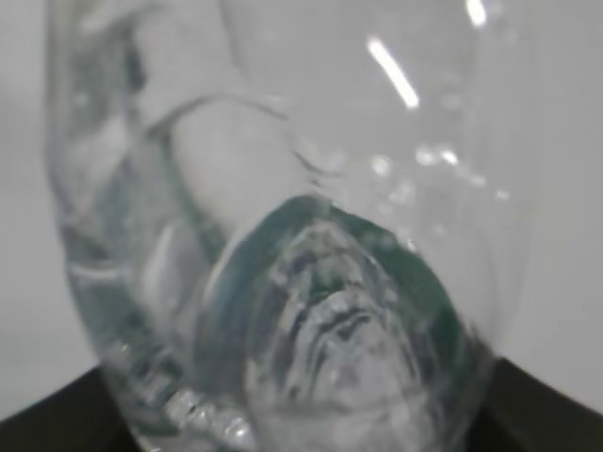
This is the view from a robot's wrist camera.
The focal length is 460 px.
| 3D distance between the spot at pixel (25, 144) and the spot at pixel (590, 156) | 15 inches. |
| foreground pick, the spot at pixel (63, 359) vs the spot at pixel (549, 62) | The spot at pixel (63, 359). |
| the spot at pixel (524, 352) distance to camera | 15 inches. |
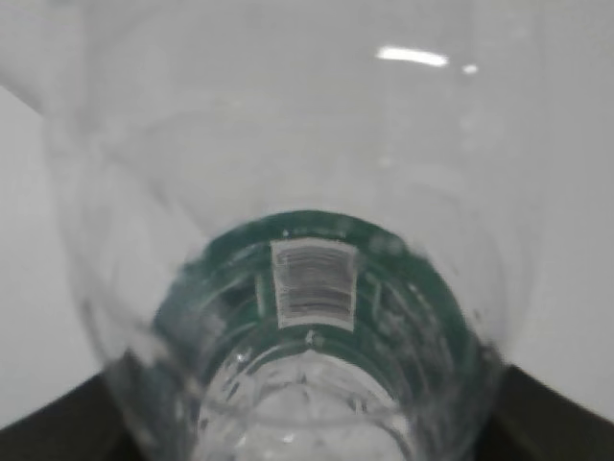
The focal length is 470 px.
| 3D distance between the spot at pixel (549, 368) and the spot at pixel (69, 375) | 14 inches. |
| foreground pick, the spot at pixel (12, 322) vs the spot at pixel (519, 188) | The spot at pixel (12, 322). |
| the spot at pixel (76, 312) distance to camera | 13 inches. |
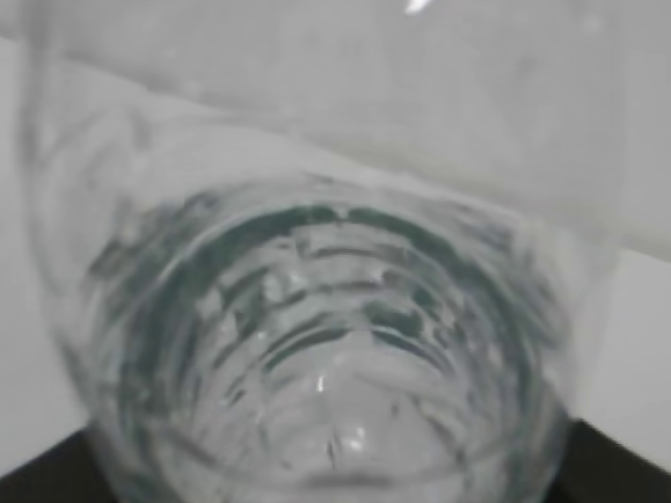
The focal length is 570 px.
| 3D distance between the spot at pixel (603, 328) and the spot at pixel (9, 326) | 13 inches. |
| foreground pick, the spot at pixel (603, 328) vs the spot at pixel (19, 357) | The spot at pixel (19, 357). |
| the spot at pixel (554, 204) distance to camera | 16 inches. |
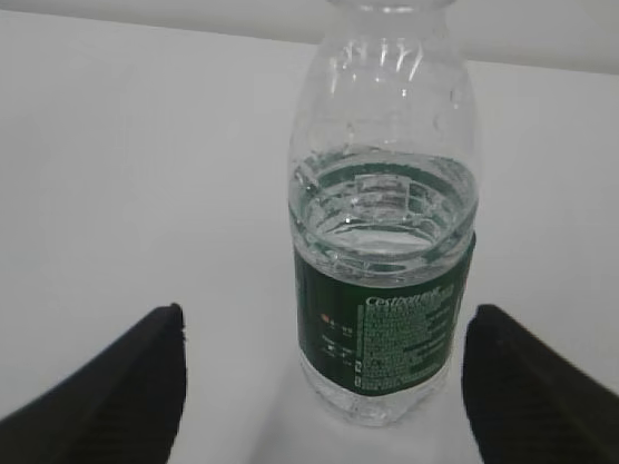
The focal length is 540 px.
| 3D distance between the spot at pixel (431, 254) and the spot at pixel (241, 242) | 6 inches. |
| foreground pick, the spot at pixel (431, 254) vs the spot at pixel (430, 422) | The spot at pixel (431, 254). |
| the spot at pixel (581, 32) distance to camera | 17 inches. |
